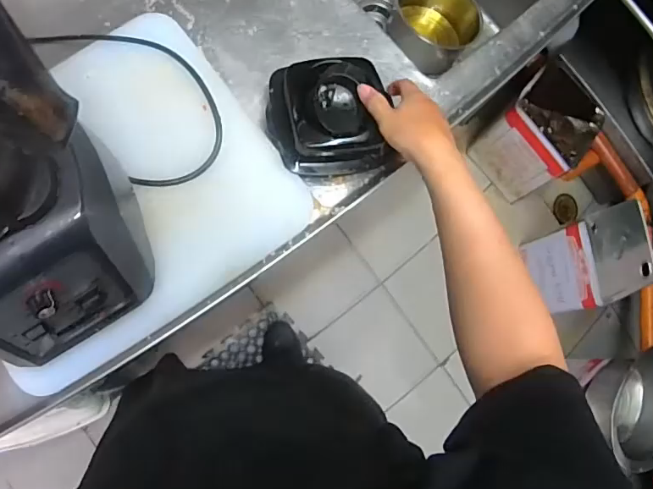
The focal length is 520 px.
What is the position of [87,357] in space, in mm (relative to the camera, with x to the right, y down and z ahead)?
(-251, 131, 514)

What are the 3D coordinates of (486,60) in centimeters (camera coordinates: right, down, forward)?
(24.7, -25.4, 70.8)

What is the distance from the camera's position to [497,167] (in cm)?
149.4

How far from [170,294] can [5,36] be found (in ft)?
1.347

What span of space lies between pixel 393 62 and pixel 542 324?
0.411 meters

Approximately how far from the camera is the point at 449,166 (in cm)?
49.3

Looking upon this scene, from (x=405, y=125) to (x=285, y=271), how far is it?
0.941 metres

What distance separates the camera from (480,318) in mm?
433

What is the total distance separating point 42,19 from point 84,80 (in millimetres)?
182

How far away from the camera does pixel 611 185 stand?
1.730 m

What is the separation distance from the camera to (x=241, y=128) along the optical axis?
58.1cm

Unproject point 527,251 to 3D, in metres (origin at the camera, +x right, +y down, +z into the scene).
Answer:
(0.630, 0.042, 1.539)

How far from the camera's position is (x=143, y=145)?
0.550 m

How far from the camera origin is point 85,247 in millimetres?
376

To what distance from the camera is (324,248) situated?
1.472m

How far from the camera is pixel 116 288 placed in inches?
17.87
